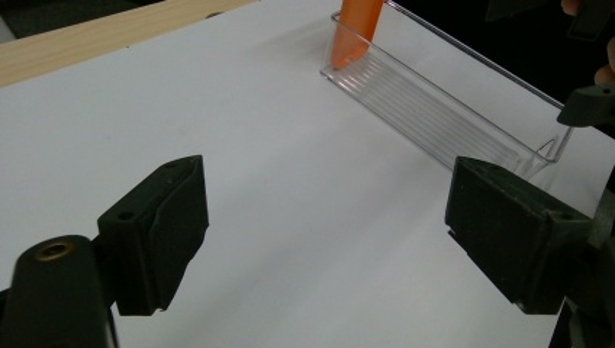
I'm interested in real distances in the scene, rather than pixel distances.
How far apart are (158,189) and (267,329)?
181mm

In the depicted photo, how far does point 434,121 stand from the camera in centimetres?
38.1

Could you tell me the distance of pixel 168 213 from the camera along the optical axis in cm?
7.5

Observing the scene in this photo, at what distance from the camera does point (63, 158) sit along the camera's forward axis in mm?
267

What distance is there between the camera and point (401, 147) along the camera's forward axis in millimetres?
348

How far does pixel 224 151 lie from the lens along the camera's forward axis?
30.2 cm

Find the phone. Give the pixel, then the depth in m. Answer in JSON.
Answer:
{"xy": [354, 28], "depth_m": 0.367}

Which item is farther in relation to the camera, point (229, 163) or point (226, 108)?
point (226, 108)

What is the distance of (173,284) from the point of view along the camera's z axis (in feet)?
0.255

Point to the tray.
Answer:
[441, 109]

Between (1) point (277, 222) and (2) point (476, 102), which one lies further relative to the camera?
(2) point (476, 102)

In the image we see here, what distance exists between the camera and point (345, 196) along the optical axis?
0.298 metres

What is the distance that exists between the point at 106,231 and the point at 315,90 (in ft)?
1.088

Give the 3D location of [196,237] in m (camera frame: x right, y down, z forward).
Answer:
(-0.032, 0.018, 0.091)

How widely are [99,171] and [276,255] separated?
0.167 meters

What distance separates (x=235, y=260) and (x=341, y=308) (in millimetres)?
90

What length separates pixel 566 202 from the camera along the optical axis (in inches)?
13.70

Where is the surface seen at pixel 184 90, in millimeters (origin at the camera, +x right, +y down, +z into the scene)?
(-132, -90, 337)

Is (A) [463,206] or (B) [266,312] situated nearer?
(A) [463,206]
